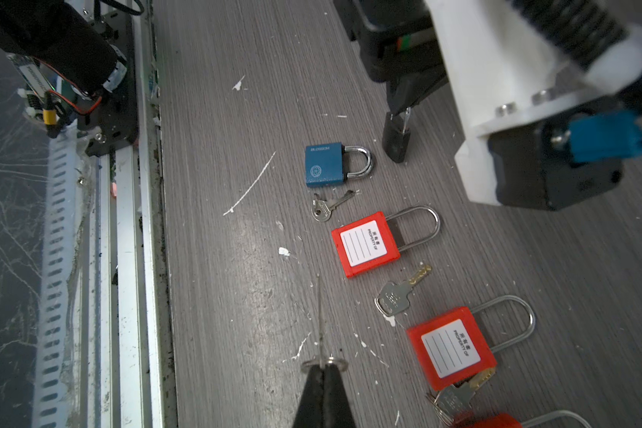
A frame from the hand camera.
Q: What distance separates the blue padlock at <323, 172> from the camera?
A: 9.1 inches
B: 18.3 inches
C: 4.6 inches
A: A: 9.1 inches
Q: How long is the end red padlock at <364, 240> in reality?
A: 7.1 inches
B: 3.6 inches
C: 13.9 inches
A: B: 3.6 inches
Q: What does the end red padlock at <364, 240> measure across?
A: 4.2 inches
B: 2.1 inches
C: 1.5 inches
D: 3.0 inches
A: C: 1.5 inches
Q: What's the depth to the end red padlock at <364, 240>?
A: 8.0 inches
B: 16.0 inches
C: 11.3 inches
A: A: 8.0 inches
